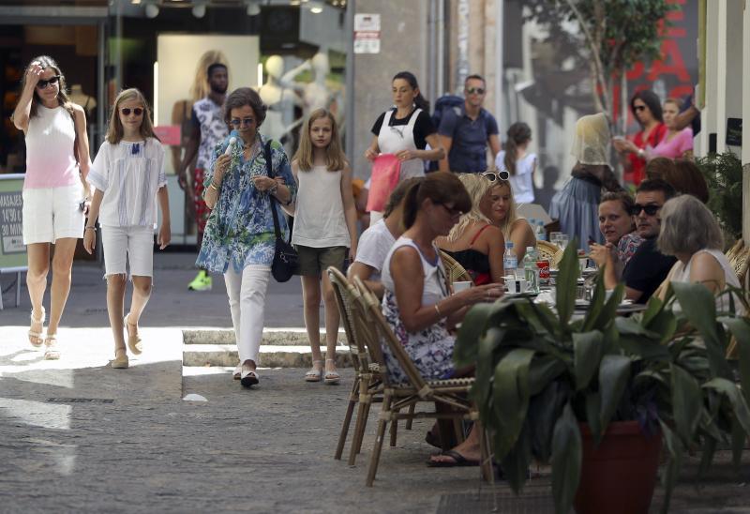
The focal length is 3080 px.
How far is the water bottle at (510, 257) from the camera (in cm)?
1706.2
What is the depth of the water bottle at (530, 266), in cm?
1614.1
